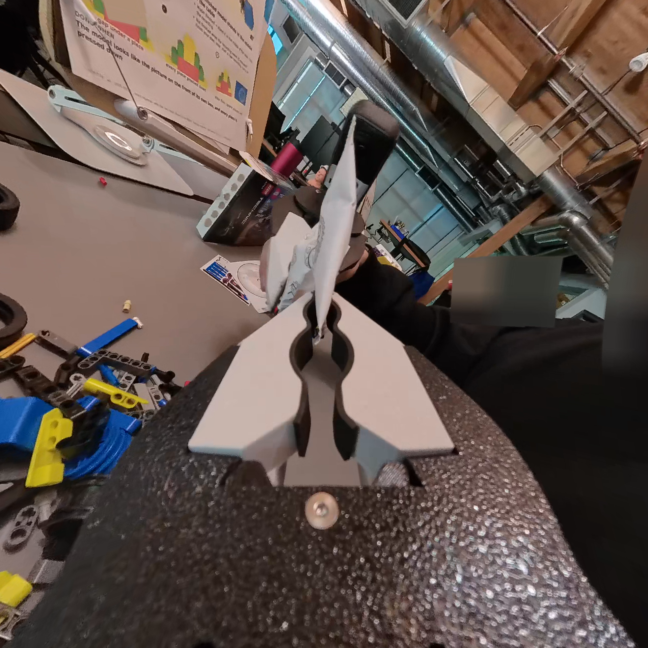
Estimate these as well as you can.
- Compute the depth of the spot at (490,155) in camera coordinates.
1: 1509.0 cm 2: 848.5 cm 3: 477.2 cm 4: 2683.5 cm
- 3
- Compute the depth of the spot at (586,430) in camera coordinates.
1: 42.8 cm 2: 25.8 cm
- 2
- How big is the depth gap between the spot at (161,284) and the spot at (384,403)?
1: 14.5 cm 2: 36.7 cm 3: 23.0 cm 4: 58.3 cm
- 3
- camera to the spot at (298,424) longer than camera to the spot at (28,53)?
1: Yes 2: No
- 2
